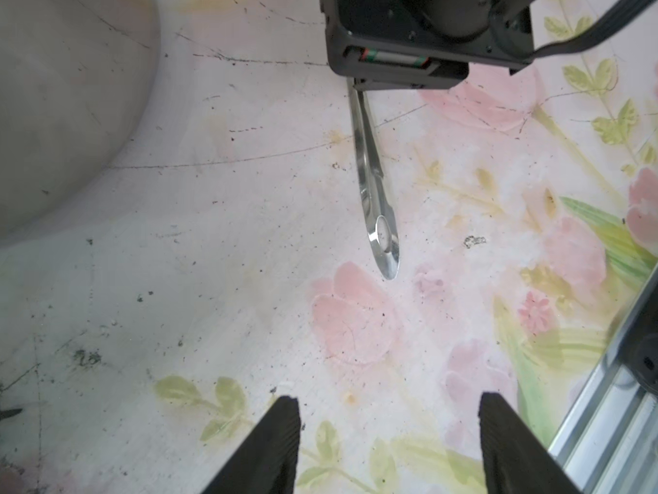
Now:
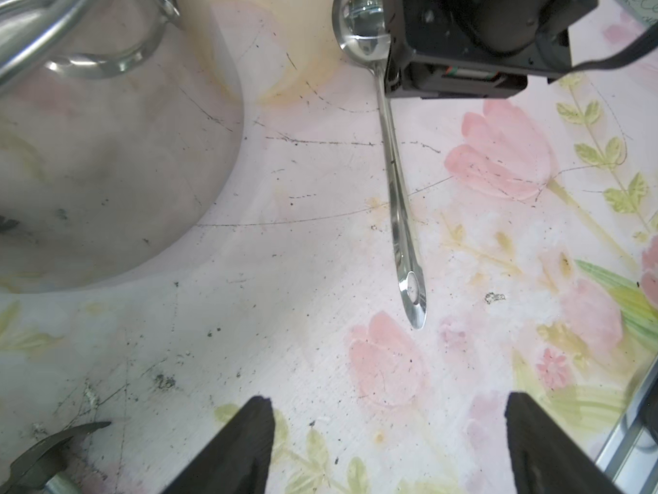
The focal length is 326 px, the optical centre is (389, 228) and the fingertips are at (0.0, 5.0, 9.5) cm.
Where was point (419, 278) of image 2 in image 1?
[390, 223]
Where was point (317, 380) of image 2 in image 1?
[277, 343]
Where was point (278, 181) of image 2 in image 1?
[214, 111]
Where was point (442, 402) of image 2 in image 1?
[419, 355]
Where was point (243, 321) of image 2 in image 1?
[181, 281]
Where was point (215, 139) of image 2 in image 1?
[123, 57]
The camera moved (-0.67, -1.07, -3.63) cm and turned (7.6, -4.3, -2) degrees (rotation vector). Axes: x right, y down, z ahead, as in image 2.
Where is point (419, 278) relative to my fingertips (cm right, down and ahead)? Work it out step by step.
Match in image 1: (390, 223)
Lens distortion: small, but non-square pixels can throw off triangulation
Depth ≈ 26.8 cm
Right of the camera ≈ 2.5 cm
Down from the camera ≈ 3.8 cm
From the fingertips = (right, down, depth) − fingertips = (2.5, 3.8, 26.8) − (0.0, 5.0, 9.5) = (2.5, -1.2, 17.3) cm
Would the fingertips close on that exact spot? no
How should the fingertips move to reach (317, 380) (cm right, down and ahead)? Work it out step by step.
Match in image 1: (277, 343)
Lens distortion: small
Without the rotation = (277, 343) rotated by (-7.6, 4.3, 2) degrees = (293, 387)
Disparity in x = 293 − 317 = -24 px
Pixels from centre = 293 − 389 = -96 px
Depth = (focal length × move right − pixels from centre × move ahead) / disparity = (326 × (-0.67) − (-96) × (-3.63)) / (-24) = (-218.42 − 348.48) / (-24) = -566.9 / (-24) = 23.6 cm
Right of the camera ≈ -5.2 cm
Down from the camera ≈ 10.3 cm
From the fingertips = (right, down, depth) − fingertips = (-5.2, 10.3, 23.6) − (0.0, 5.0, 9.5) = (-5.2, 5.3, 14.1) cm
Would the fingertips close on that exact spot? no
